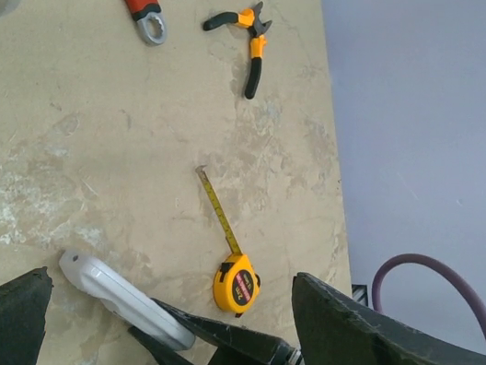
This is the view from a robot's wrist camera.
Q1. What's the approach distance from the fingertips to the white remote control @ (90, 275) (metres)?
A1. 0.072 m

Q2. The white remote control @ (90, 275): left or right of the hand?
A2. Left

